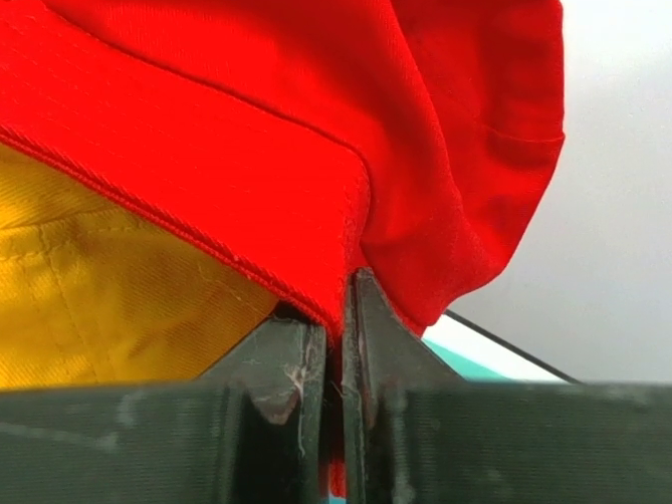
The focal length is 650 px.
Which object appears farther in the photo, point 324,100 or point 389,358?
point 324,100

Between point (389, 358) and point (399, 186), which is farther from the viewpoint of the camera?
point (399, 186)

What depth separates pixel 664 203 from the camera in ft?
1.823

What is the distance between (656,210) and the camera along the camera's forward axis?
0.560 metres

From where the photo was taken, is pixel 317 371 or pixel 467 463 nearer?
pixel 467 463

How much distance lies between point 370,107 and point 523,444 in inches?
5.10

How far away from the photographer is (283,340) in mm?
101

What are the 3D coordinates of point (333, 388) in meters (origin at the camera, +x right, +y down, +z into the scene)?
(0.000, 0.019, 0.091)

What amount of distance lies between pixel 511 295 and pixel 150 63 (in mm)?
533

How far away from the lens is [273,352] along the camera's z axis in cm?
9.5

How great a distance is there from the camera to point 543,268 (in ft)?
2.001

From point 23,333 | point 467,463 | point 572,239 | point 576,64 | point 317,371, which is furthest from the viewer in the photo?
point 572,239

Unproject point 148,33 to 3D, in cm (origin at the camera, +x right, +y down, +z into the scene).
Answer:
(-4.4, -5.2, 15.0)

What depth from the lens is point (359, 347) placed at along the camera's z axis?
0.320 feet

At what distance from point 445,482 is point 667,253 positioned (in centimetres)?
61.9

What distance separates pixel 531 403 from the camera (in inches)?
1.35

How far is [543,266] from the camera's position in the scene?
609 mm

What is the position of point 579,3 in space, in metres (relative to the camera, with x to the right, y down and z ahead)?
(0.191, -0.195, 0.491)

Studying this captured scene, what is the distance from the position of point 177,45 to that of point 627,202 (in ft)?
1.655

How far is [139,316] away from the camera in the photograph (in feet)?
0.469

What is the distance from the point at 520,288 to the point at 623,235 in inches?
4.16

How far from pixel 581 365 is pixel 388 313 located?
600 mm

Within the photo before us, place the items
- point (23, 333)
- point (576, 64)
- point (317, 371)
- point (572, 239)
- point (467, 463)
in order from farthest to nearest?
point (572, 239) → point (576, 64) → point (23, 333) → point (317, 371) → point (467, 463)
